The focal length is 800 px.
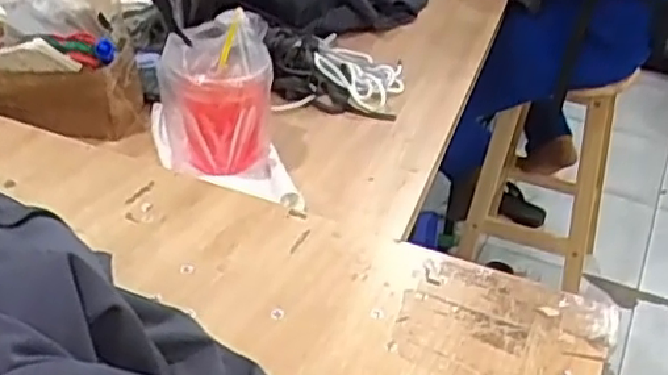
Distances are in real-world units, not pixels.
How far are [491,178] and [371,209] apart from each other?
2.727 feet

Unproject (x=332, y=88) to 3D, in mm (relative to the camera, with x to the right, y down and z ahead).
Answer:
(-3, -140, 1136)

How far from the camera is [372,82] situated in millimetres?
1132

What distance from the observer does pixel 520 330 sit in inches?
27.46

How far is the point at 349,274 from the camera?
758 millimetres

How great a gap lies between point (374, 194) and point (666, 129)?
167.8 centimetres

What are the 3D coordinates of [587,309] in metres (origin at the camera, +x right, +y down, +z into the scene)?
(0.229, 0.110, 0.714)

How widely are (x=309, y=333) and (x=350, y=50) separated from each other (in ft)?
2.061

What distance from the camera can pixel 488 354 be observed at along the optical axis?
67.6 cm

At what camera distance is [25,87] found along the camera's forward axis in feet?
3.168

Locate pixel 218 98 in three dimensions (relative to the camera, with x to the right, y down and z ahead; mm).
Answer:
(-128, -100, 900)

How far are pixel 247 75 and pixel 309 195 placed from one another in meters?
0.153

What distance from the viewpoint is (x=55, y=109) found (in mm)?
989

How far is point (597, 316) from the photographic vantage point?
704mm

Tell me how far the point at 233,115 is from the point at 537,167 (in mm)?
1101

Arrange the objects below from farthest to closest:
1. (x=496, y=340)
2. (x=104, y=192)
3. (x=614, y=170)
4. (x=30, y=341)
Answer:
(x=614, y=170)
(x=104, y=192)
(x=496, y=340)
(x=30, y=341)

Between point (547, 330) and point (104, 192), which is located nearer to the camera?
point (547, 330)

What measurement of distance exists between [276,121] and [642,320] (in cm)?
108.9

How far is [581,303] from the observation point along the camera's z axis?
72.5 cm

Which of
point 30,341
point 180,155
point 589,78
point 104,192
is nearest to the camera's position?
point 30,341

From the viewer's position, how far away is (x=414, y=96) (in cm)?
111.2

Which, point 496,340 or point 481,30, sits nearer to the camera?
point 496,340

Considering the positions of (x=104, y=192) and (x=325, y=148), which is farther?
(x=325, y=148)
